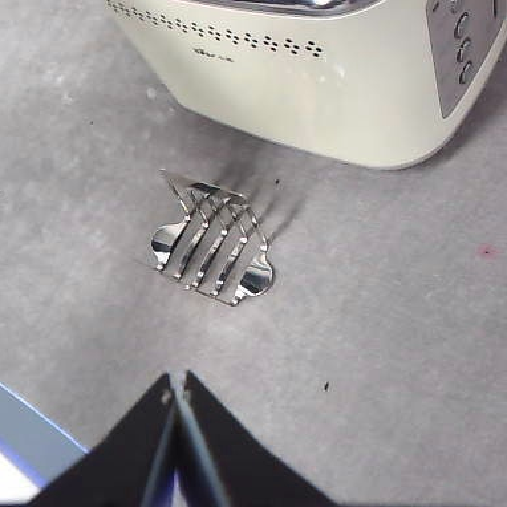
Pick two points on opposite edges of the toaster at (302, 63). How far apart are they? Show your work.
Real size ≈ 24.1 cm
Edges: (146, 63), (495, 63)
Size in the image = 495 - 146 = 349 px
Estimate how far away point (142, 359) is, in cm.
47.0
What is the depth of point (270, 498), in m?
0.080
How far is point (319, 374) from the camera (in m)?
0.404
